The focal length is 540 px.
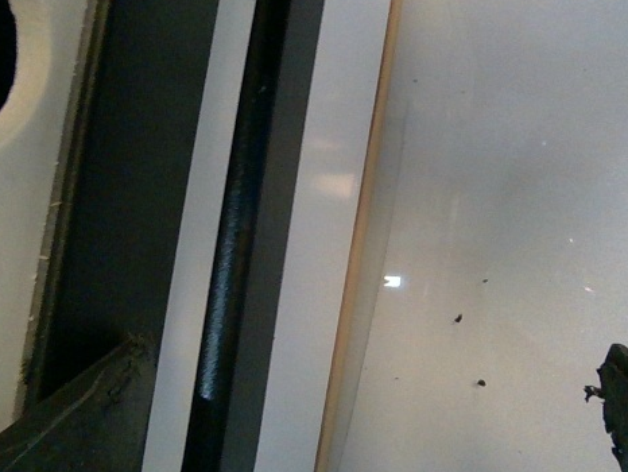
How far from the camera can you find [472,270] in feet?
0.768

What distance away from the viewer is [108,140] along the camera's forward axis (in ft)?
0.299

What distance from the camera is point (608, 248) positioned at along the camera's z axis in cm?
21.3

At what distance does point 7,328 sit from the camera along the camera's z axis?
0.086 meters

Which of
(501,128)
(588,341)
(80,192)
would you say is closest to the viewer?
(80,192)

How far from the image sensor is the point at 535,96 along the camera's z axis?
0.768 ft

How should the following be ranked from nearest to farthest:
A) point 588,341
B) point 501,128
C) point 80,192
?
1. point 80,192
2. point 588,341
3. point 501,128

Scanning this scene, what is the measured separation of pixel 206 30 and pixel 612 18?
0.642 feet

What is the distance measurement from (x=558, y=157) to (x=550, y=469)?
0.129 meters

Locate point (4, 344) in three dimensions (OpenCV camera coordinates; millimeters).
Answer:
(-49, 17, 86)

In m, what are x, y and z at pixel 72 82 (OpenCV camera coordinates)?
(-0.040, -0.025, 0.090)

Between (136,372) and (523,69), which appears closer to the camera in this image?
(136,372)

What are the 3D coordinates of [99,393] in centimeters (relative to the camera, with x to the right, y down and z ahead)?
(-3.2, 2.4, 8.1)

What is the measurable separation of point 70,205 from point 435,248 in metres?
0.182

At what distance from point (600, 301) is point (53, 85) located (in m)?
0.206

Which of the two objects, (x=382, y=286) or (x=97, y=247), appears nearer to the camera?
(x=97, y=247)

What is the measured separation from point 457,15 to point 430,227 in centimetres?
10.2

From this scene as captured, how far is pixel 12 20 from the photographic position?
85 millimetres

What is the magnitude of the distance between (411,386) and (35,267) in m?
0.185

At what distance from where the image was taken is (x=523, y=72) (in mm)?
238

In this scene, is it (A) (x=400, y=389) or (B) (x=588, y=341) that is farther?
(A) (x=400, y=389)

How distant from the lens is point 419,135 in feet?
0.831

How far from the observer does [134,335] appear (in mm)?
100
